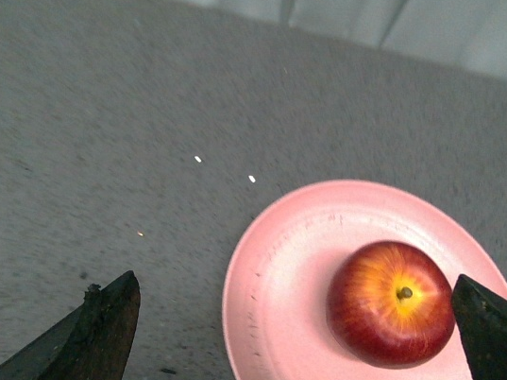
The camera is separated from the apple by 22 centimeters.
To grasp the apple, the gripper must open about 8 centimeters.
